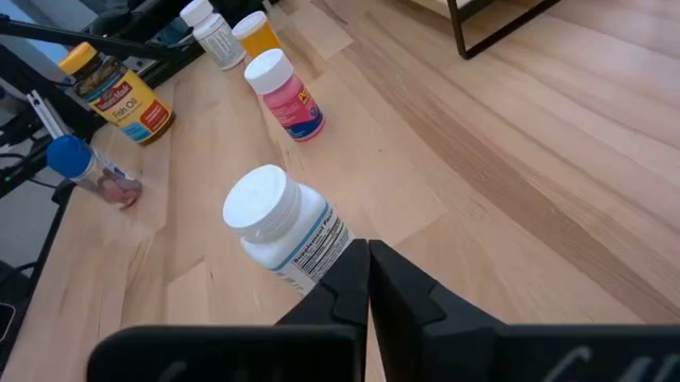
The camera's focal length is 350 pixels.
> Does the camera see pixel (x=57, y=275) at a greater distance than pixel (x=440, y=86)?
yes
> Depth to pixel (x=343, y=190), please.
approx. 10.7 inches
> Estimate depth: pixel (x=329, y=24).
approx. 18.2 inches
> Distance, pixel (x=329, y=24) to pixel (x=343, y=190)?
approx. 11.7 inches
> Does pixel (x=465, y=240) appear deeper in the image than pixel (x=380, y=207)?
no
